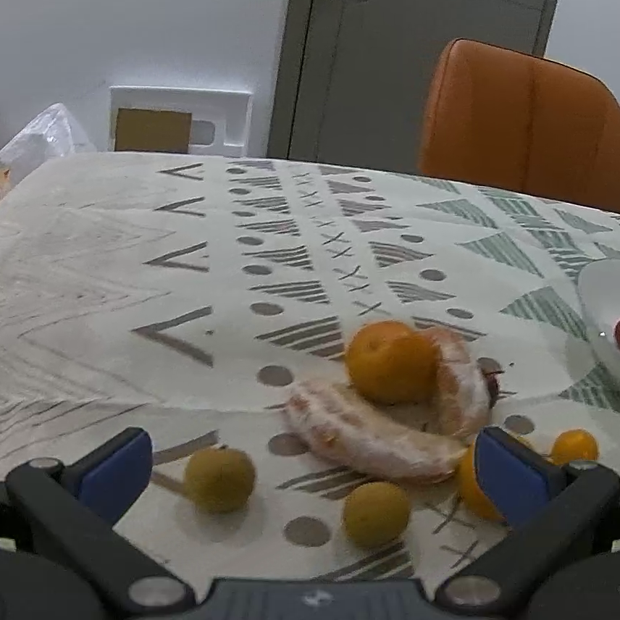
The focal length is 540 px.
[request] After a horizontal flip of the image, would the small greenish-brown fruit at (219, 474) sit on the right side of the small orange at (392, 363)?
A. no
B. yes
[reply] B
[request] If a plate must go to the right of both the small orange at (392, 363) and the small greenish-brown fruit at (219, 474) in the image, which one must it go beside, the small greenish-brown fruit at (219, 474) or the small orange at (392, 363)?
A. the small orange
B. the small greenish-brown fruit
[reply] A
